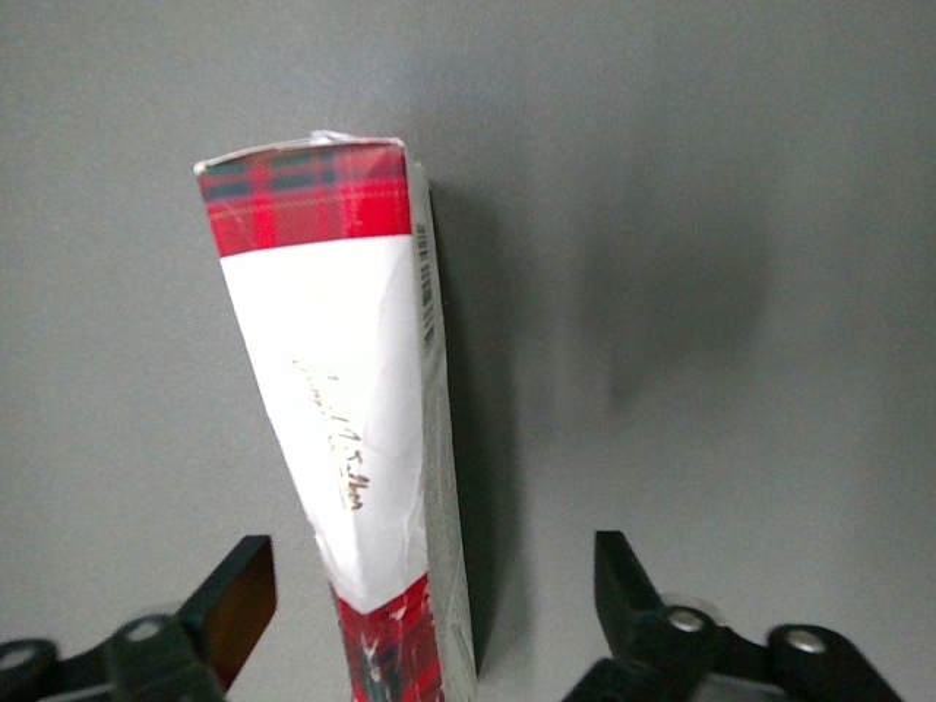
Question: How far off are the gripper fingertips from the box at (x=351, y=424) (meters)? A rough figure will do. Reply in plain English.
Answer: The box at (x=351, y=424) is located 0.06 m from the end effector's fingertips.

